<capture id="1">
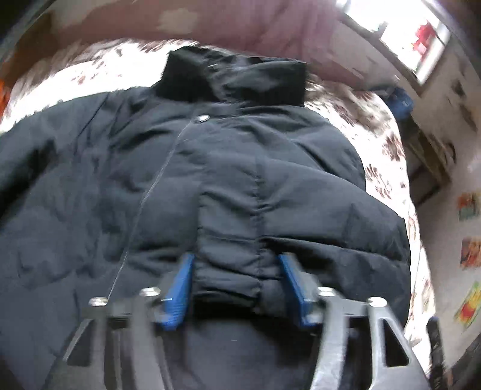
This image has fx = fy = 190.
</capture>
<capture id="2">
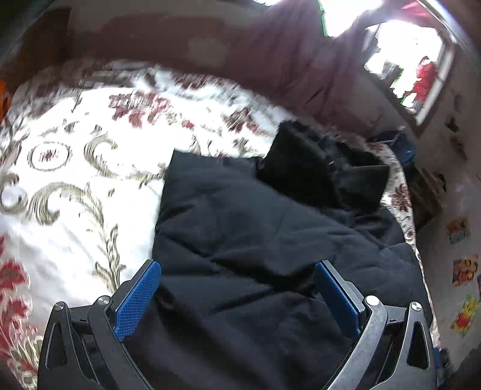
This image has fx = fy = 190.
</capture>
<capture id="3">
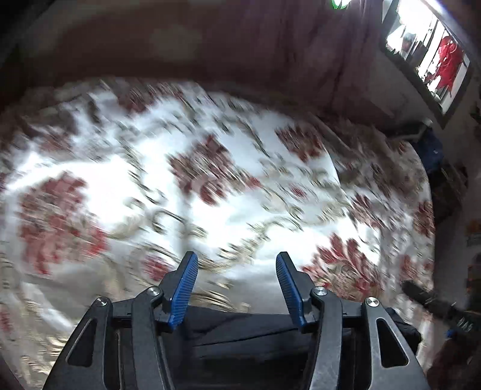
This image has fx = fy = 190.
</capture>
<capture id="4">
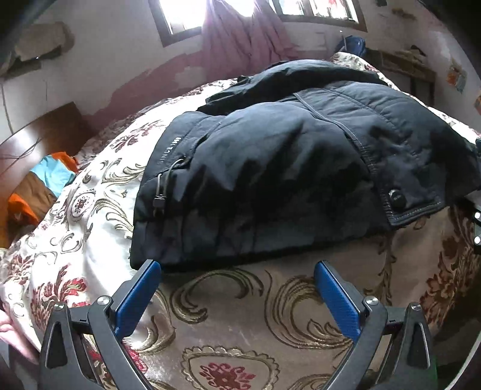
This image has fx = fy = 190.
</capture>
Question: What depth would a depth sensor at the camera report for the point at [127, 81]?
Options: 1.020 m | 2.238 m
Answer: 1.020 m

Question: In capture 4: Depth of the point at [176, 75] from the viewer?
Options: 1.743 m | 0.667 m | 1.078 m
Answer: 1.078 m

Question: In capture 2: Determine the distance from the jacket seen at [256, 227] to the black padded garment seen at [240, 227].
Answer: 0.014 m

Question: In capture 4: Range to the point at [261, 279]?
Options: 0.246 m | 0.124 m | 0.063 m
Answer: 0.124 m

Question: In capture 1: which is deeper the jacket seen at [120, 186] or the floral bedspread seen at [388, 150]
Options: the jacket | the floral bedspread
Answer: the floral bedspread

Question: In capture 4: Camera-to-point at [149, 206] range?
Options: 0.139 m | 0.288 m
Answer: 0.139 m

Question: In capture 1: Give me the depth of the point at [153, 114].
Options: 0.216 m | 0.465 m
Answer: 0.216 m

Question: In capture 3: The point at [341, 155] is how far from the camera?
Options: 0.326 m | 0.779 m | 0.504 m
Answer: 0.504 m

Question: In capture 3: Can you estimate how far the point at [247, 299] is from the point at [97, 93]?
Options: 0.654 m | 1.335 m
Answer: 0.654 m

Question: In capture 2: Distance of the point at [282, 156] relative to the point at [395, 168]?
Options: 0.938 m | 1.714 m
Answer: 0.938 m

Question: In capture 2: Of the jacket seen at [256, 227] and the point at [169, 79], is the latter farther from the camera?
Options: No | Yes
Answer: Yes

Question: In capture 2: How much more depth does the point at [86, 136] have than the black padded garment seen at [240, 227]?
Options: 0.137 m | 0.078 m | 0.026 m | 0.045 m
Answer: 0.026 m

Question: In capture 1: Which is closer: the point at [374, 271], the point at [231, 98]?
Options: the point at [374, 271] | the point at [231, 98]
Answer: the point at [374, 271]

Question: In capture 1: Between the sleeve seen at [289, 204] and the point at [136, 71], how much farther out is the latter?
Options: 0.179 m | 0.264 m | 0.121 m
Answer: 0.179 m

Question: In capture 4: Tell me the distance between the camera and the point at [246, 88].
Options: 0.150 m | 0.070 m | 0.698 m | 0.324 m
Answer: 0.324 m

